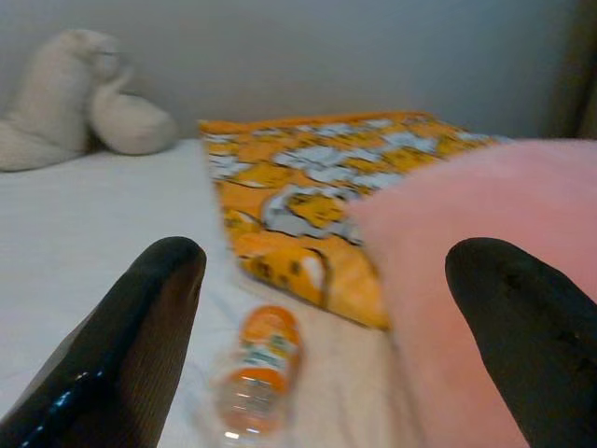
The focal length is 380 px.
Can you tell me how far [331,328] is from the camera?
380 mm

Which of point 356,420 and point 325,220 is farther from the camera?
point 325,220

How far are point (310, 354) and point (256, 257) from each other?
0.466 feet

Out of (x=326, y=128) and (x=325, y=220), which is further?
(x=326, y=128)

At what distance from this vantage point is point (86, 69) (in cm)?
90.6

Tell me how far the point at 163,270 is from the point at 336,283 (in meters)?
0.330

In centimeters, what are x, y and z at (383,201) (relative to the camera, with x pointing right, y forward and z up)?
(8.5, 37.2, 1.9)

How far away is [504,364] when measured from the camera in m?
0.080

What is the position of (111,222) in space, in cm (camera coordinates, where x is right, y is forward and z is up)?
(-30.8, 62.1, -0.3)

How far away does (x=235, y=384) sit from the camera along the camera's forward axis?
0.278 metres

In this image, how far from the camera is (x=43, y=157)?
2.945 ft

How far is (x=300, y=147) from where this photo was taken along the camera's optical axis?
949 mm

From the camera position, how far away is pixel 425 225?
292mm

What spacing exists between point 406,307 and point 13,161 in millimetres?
972

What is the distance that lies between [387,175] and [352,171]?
0.242ft

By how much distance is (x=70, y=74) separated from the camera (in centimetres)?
89.0

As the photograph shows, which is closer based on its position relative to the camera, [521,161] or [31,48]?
[521,161]
